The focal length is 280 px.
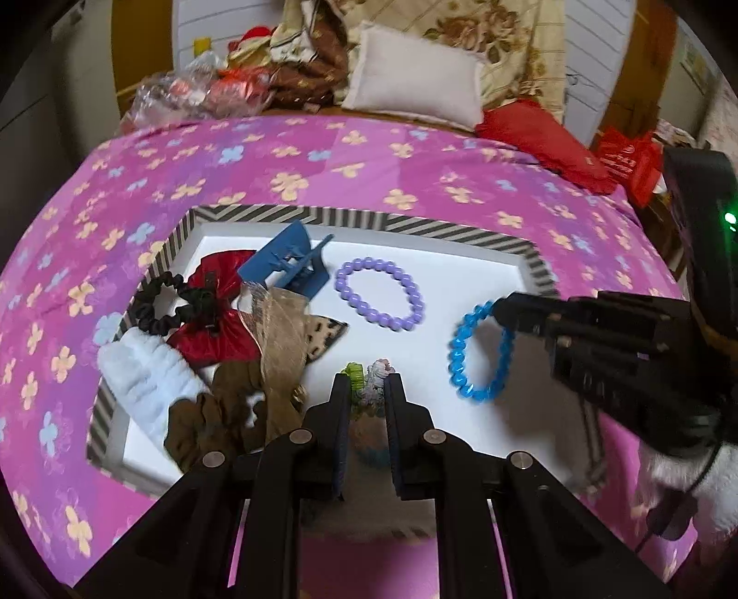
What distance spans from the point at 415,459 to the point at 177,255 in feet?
0.771

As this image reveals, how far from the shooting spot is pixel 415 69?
1.932 ft

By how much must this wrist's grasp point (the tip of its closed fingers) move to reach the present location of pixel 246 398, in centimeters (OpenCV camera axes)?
(-6.8, 1.5, 1.1)

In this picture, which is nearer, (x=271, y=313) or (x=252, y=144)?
(x=271, y=313)

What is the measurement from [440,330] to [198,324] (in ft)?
0.577

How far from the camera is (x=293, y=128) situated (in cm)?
43.2

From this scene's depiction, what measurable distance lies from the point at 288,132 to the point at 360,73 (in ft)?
1.372

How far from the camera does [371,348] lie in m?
0.195

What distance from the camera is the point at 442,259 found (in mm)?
255

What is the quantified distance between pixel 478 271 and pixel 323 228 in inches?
5.81

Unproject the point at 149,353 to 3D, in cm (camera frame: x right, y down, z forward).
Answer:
(-12.5, 2.5, 12.4)

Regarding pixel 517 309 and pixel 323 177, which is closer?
pixel 517 309

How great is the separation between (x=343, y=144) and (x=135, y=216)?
0.326m

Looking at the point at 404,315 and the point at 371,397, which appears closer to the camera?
the point at 371,397

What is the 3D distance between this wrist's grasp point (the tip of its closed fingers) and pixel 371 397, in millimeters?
9

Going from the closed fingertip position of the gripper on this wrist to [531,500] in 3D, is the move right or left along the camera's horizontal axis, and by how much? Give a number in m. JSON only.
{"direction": "right", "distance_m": 0.040}

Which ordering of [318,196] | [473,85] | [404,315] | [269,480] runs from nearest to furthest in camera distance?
1. [269,480]
2. [404,315]
3. [318,196]
4. [473,85]

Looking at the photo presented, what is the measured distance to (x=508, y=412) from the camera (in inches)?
6.99

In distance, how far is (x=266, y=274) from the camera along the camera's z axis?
0.171 meters

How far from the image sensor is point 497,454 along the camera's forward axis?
0.159 meters

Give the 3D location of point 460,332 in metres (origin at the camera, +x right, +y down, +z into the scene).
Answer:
(0.068, 0.017, 0.204)

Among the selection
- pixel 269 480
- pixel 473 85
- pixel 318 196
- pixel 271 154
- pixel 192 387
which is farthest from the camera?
pixel 473 85

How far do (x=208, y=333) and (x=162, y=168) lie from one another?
1.241 ft

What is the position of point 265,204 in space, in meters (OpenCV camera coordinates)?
(-0.089, -0.090, 0.219)

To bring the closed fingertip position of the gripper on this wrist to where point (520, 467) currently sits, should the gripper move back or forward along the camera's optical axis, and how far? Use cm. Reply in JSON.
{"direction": "back", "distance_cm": 6.8}

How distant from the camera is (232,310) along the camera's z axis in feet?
0.600

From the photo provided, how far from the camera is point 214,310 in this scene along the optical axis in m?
0.170
